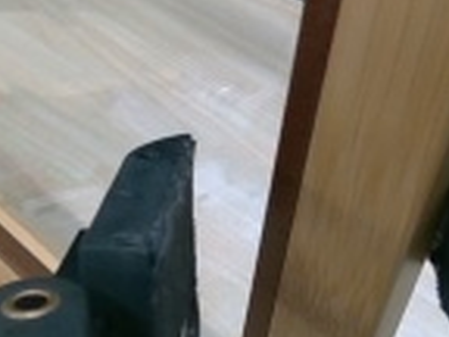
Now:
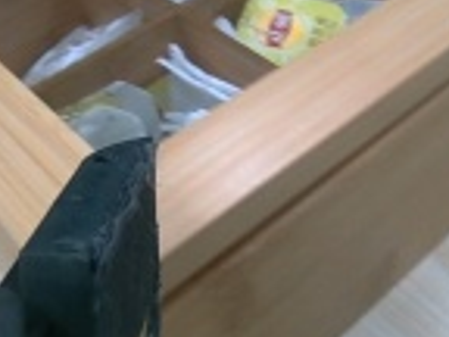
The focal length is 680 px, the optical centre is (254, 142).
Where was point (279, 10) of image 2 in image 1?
out of view
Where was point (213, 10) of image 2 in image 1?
out of view
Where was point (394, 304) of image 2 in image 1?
out of view
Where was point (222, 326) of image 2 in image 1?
out of view
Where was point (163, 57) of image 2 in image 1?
out of view
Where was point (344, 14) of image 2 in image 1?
out of view
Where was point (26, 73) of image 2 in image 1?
out of view
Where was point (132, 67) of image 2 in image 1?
out of view
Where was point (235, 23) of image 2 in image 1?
out of view
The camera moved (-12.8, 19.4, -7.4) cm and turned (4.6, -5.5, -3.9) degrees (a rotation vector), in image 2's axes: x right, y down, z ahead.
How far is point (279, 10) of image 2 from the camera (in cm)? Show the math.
Same point in image 1: out of view, so can't triangulate
Depth: about 21.6 cm
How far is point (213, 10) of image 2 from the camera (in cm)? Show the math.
Same point in image 1: out of view, so can't triangulate
Depth: about 21.1 cm
